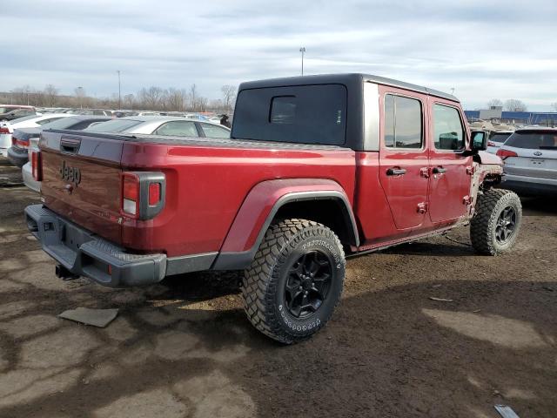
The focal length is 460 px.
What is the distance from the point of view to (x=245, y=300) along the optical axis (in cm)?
321

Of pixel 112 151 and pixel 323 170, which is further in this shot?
pixel 323 170

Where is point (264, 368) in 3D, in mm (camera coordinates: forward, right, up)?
(3047, -95, -1052)

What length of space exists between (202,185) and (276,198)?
1.74 feet

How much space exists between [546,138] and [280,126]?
655 cm

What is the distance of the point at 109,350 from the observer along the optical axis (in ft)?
10.6

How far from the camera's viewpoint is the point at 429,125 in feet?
15.0

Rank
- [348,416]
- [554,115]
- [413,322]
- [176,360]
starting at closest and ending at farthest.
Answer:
[348,416] < [176,360] < [413,322] < [554,115]

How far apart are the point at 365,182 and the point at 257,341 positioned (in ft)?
4.95

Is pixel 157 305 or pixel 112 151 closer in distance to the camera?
pixel 112 151

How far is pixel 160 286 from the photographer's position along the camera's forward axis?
14.5ft

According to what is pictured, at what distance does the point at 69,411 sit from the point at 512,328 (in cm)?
332

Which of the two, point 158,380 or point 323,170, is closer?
point 158,380

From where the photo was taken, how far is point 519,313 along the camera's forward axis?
4117 millimetres

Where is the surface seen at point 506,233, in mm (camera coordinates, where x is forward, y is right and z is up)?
(6172, 3047, -331)

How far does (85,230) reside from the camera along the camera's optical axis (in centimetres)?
313

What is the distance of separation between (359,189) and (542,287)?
2.55 metres

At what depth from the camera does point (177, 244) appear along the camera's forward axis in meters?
2.73

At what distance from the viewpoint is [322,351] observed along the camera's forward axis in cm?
330

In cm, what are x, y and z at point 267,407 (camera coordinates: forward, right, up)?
(264, -6, -113)

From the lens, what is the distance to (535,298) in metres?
4.50

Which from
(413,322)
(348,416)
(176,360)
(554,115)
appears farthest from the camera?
(554,115)

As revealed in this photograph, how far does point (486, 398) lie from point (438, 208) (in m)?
2.24
